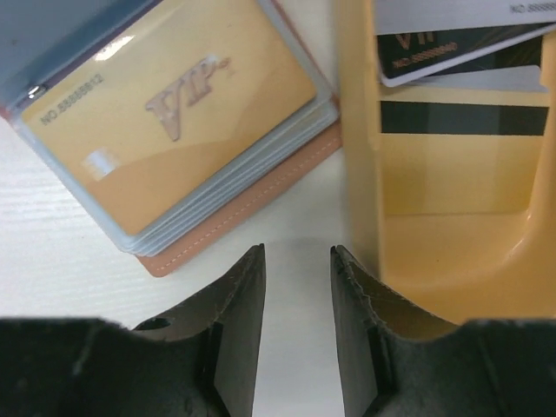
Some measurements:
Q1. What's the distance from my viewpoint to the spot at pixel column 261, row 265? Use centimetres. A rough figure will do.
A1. 13 cm

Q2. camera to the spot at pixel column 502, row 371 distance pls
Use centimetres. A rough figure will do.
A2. 3 cm

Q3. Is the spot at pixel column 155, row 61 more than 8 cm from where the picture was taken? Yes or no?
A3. Yes

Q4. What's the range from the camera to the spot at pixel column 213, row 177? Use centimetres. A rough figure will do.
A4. 14 cm

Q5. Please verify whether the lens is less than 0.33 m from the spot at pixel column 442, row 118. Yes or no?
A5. Yes

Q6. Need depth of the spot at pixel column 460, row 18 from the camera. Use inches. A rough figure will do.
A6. 5 in

